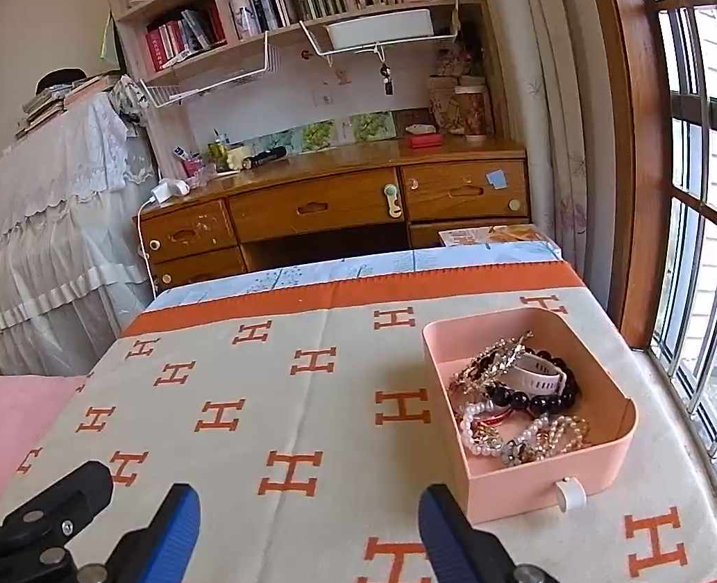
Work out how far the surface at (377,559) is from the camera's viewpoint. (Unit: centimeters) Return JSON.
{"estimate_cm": 22.4}
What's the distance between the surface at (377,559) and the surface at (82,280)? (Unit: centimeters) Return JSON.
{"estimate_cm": 140.4}
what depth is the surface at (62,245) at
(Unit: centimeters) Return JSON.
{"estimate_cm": 120.2}
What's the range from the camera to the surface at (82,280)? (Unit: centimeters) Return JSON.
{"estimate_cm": 123.5}
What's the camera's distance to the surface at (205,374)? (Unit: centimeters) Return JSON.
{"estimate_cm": 44.6}
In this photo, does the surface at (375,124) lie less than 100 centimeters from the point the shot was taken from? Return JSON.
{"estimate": false}
